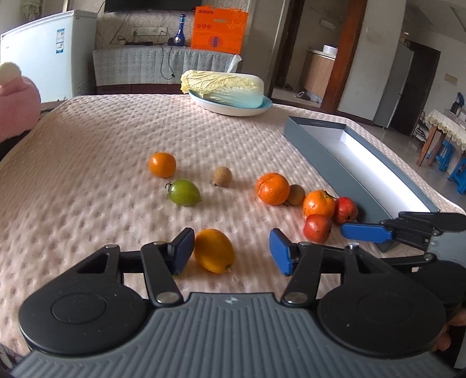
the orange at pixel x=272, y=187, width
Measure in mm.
39 mm

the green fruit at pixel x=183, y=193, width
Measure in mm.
31 mm

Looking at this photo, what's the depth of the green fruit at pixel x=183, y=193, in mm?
214 mm

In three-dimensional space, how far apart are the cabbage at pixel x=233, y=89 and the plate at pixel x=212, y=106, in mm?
73 mm

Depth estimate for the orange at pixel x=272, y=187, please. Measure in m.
0.236 m

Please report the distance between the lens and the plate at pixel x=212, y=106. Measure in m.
0.424 m

